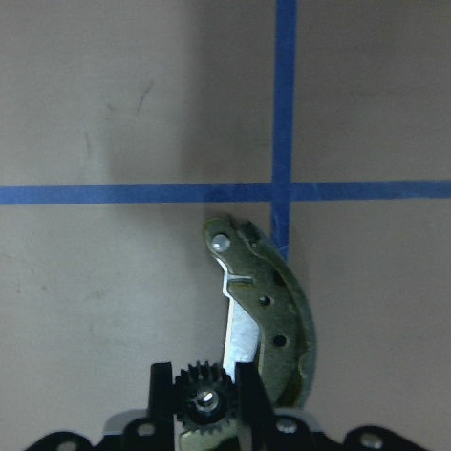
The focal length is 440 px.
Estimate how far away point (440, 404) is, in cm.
27.7
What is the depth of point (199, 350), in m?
0.264
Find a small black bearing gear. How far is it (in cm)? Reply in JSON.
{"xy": [205, 392], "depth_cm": 14.3}
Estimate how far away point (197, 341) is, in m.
0.263
